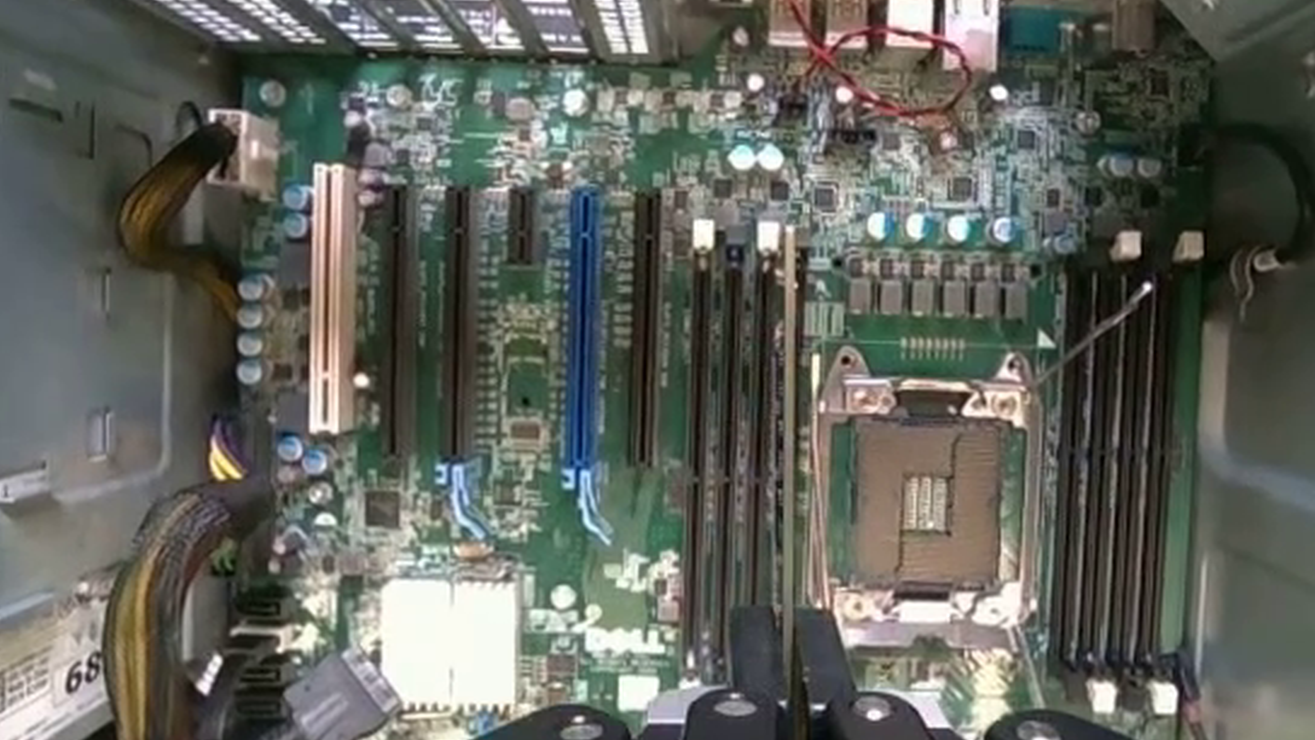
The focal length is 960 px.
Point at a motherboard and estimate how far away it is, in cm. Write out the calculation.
Location: (622, 354)
Edges: (242, 419), (1193, 369)
Size in the image = √((1193 - 242)² + (419 - 369)²) = 952 px
Actual size ≈ 31.2 cm
Depth = focal length × actual size / size in the image = 960 × 31.2 / 952 = 31.5 cm
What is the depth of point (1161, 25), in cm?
29.8
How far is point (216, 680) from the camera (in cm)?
28.9
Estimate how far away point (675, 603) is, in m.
0.32
